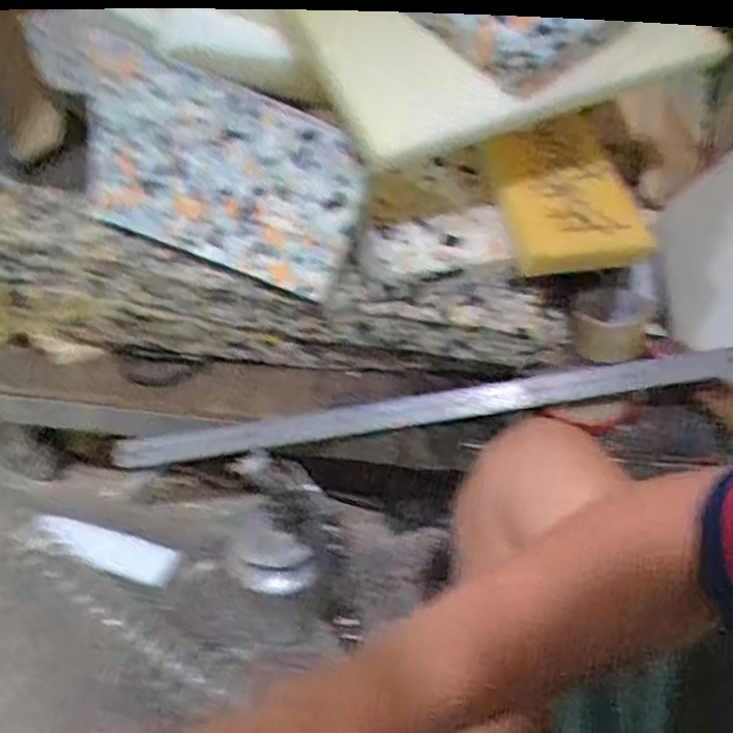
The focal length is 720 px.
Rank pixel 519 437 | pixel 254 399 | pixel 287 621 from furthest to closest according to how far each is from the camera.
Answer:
pixel 254 399
pixel 287 621
pixel 519 437

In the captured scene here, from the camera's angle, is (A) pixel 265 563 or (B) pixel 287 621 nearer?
(A) pixel 265 563

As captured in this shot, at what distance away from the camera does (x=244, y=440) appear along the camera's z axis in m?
0.761

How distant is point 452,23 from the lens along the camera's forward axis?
67.2 cm

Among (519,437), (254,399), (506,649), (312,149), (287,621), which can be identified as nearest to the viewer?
(506,649)

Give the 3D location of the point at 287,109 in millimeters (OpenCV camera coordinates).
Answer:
(-79, -256, 720)

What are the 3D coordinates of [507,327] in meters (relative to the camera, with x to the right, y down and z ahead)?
(0.147, -0.040, 0.750)

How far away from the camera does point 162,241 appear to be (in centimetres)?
78.5

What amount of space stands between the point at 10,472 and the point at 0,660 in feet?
0.903

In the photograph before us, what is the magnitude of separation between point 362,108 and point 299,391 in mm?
471

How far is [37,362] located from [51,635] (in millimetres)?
309

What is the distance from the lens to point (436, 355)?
2.601 feet

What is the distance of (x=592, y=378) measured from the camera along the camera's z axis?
2.469ft

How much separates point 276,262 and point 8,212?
0.327 m

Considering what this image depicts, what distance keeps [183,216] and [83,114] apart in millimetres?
153

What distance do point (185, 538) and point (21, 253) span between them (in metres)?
0.397

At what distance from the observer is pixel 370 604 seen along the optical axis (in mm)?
789

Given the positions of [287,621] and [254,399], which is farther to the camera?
[254,399]

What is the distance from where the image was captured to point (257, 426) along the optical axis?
2.499 ft

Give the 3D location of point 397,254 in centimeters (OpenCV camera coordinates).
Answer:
(3.1, -11.5, 74.1)

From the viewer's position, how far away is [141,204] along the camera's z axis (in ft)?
2.539

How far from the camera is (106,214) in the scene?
79.8 cm

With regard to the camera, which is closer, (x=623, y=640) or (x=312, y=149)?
(x=623, y=640)
